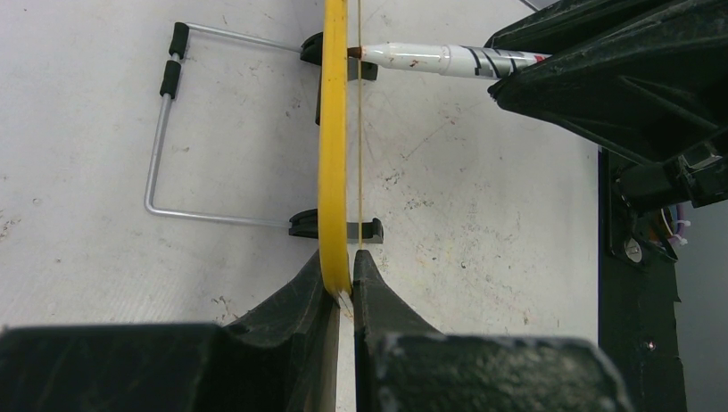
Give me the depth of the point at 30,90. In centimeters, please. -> Somewhere near 24 centimetres.
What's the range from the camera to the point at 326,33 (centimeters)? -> I'd estimate 9 centimetres.
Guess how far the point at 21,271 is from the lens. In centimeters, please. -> 21 centimetres.
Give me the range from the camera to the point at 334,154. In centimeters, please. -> About 8 centimetres from the camera.
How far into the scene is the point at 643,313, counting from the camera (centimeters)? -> I'd estimate 43 centimetres.
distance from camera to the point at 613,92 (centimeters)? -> About 13 centimetres from the camera.
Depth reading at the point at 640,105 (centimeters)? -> I'd say 14 centimetres.
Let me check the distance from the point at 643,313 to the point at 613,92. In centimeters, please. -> I get 41 centimetres.
